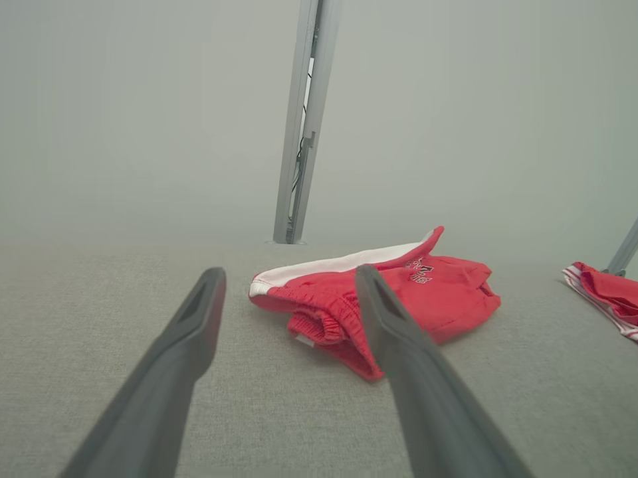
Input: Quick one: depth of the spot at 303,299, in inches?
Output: 10.3 in
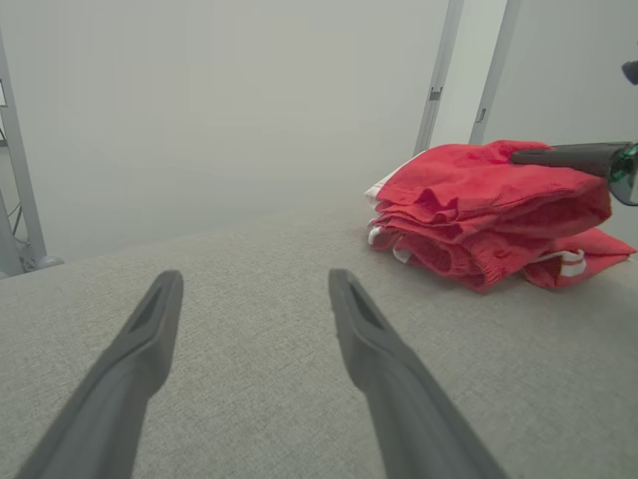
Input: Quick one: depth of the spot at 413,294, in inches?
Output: 11.7 in
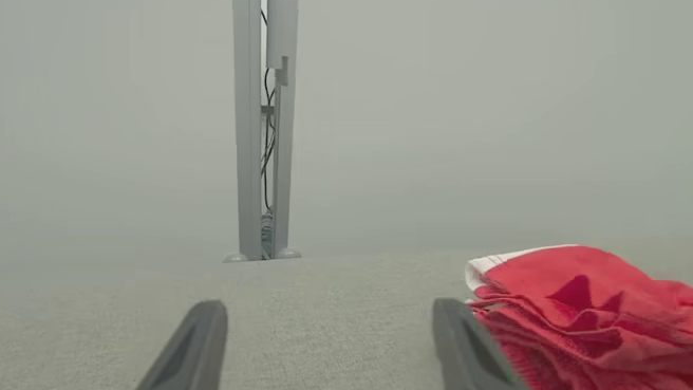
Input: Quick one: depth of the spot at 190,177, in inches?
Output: 26.3 in
